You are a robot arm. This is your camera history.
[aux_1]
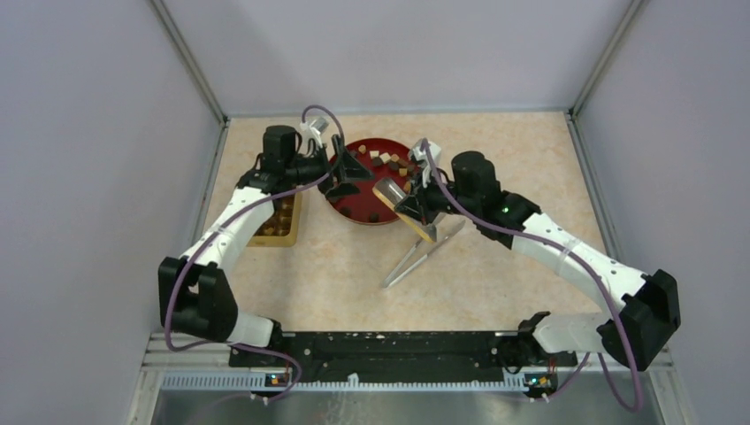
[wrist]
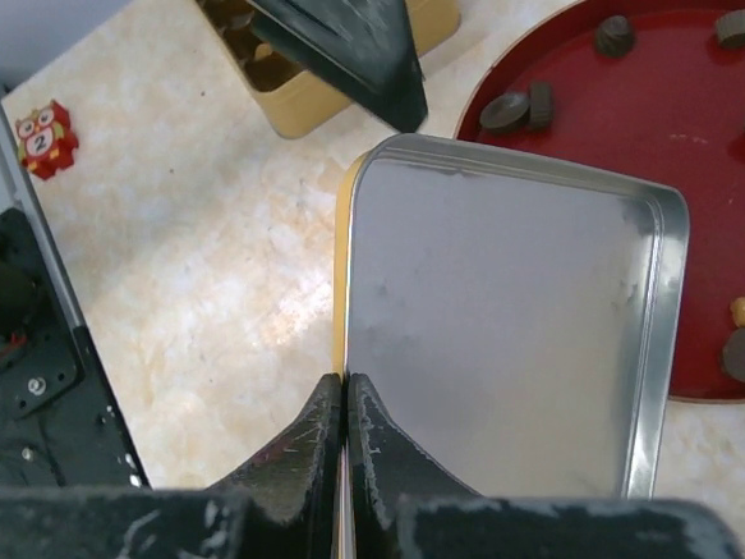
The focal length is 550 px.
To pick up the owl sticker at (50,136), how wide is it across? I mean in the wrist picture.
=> 5.5 cm
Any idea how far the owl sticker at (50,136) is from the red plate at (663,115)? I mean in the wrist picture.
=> 52.4 cm
